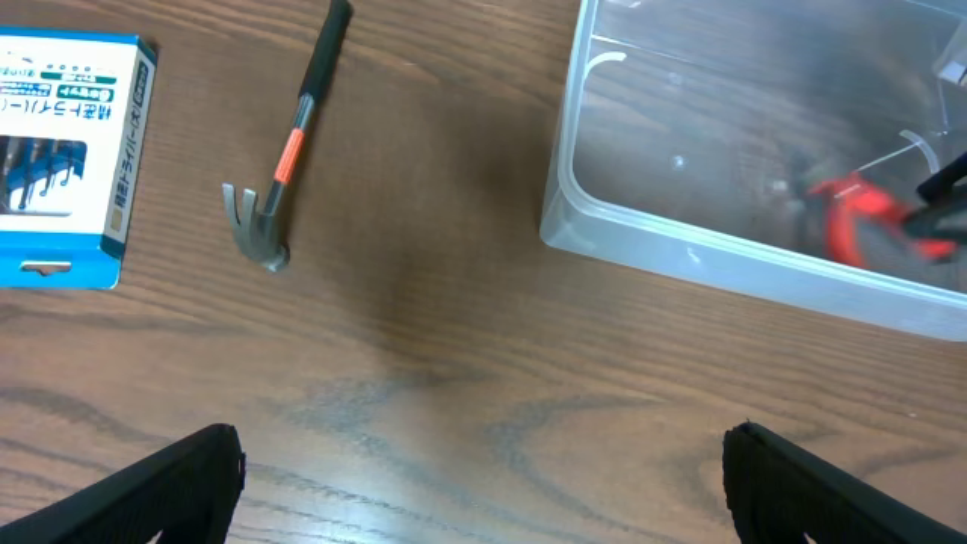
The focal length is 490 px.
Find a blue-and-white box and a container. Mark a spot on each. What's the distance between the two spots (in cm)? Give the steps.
Blue-and-white box: pixel (76, 74), depth ≈ 27.8 cm
Container: pixel (741, 98), depth ≈ 35.2 cm
Difference in the image plane ≈ 41.9 cm
Depth difference = 35.2 − 27.8 = 7.4 cm
Straight-line distance = √(difference in the image plane² + depth difference²) = √(41.9² + 7.4²) = 42.5 cm
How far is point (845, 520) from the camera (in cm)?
6.4
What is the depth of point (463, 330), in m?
0.293
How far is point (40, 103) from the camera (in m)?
0.271
